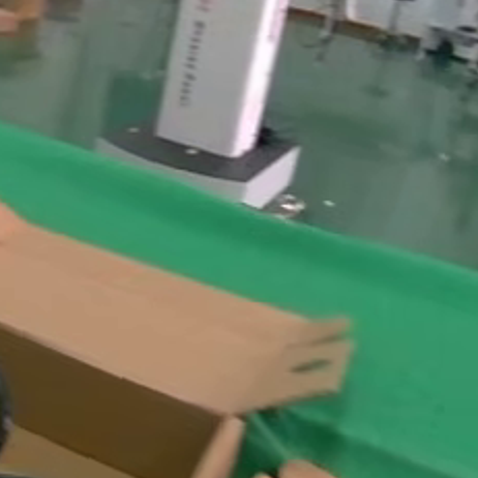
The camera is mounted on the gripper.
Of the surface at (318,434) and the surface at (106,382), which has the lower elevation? surface at (318,434)
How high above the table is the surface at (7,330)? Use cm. 4.8
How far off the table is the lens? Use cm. 28.0
